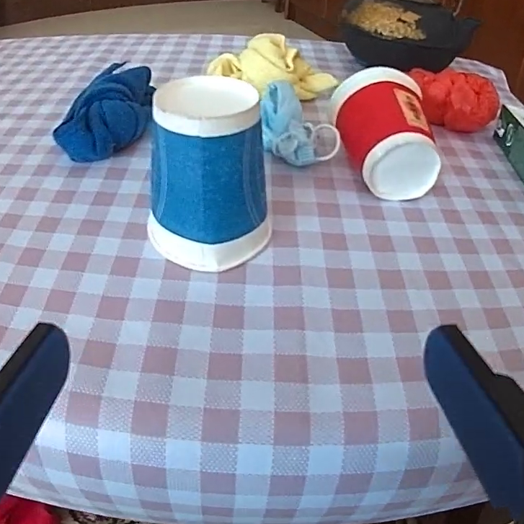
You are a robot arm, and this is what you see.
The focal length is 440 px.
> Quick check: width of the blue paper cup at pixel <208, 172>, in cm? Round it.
6 cm
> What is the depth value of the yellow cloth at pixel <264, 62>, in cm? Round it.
36 cm
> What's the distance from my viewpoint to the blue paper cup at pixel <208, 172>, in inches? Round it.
8 in
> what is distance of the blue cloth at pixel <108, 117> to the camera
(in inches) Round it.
12 in
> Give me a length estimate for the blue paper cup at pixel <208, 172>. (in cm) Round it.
10 cm
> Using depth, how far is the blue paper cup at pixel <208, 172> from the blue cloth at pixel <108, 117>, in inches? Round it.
5 in
